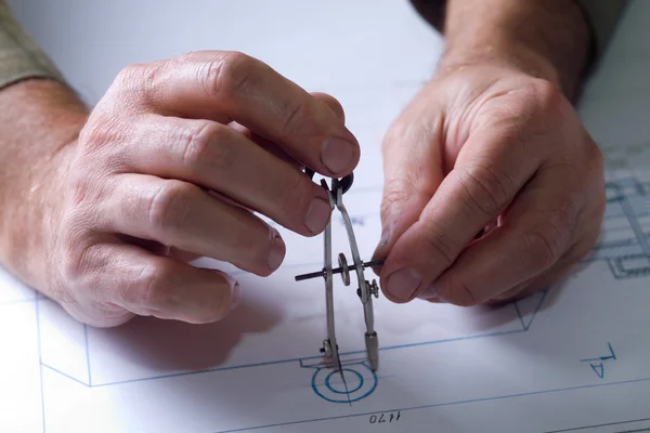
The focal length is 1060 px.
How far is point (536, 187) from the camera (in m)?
0.47
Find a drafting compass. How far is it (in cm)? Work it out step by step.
Pixel: (346, 271)
Edges: (333, 180), (374, 370)
Size in the image = √((374 - 333)² + (370 - 180)²) = 194 px
True size ≈ 8.3 cm
Distance from the camera = focal length · true size / size in the image = 1060 · 8.3 / 194 = 45.4 cm
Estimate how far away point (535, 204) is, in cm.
46.8
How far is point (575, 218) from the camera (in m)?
0.48
